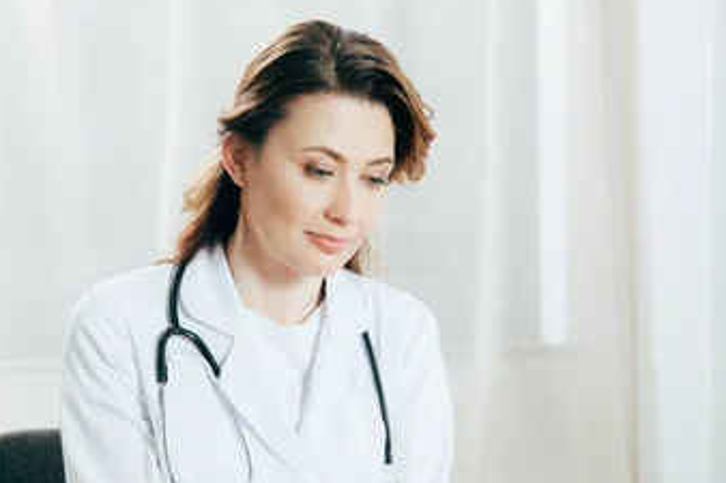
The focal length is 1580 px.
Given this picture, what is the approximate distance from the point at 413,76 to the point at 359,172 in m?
1.14

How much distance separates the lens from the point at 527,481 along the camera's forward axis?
3141 mm

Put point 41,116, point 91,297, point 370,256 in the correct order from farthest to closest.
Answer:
point 41,116 → point 370,256 → point 91,297

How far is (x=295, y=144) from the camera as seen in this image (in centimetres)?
206

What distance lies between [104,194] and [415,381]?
3.61 ft

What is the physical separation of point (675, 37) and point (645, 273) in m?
0.48

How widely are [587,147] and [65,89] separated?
1.04 m

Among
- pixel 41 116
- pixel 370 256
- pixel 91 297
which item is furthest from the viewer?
pixel 41 116

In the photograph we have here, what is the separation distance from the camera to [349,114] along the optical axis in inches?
81.5

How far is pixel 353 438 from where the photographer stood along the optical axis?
211cm

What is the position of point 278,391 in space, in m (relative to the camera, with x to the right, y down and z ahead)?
(-0.11, 0.20, 2.09)

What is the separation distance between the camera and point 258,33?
3.15m

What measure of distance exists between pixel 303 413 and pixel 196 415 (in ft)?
0.50

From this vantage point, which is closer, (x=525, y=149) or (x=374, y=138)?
(x=374, y=138)

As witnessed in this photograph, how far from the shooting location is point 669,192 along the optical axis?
319 centimetres

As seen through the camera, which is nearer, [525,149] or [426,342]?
[426,342]

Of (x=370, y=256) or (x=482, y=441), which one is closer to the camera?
(x=370, y=256)

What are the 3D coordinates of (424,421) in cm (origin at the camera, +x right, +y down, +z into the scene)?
(8, 25, 218)

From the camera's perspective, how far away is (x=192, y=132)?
3117 mm

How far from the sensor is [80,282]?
121 inches

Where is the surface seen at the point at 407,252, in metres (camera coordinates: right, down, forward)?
(0.09, 0.02, 3.17)

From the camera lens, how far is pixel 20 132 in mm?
3071

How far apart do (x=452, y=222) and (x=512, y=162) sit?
172mm
